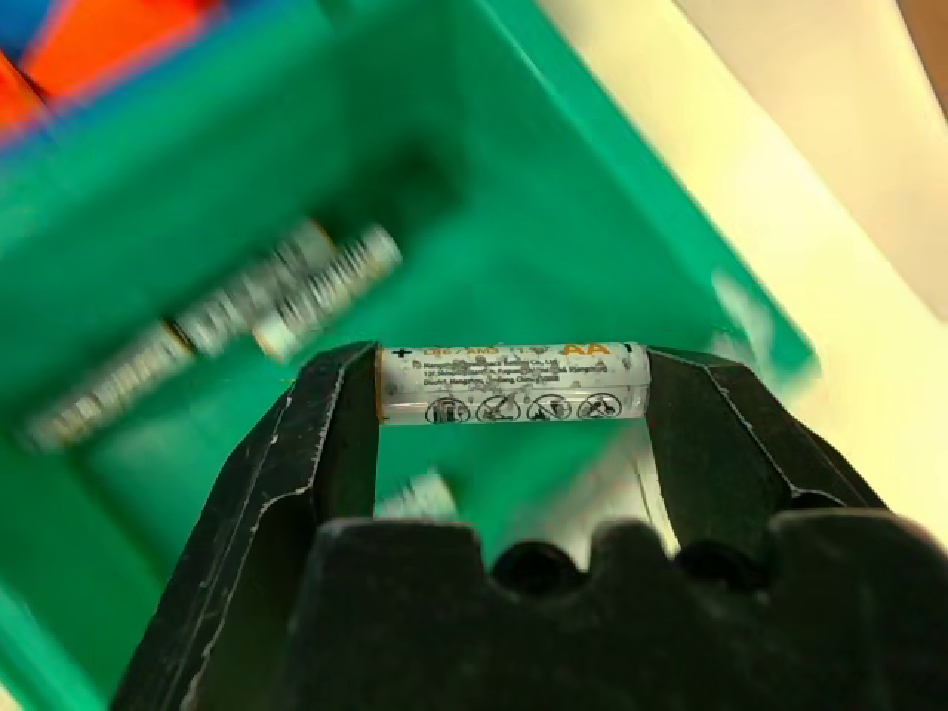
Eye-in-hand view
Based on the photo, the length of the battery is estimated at 4.9 centimetres.
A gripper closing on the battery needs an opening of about 1.3 centimetres.
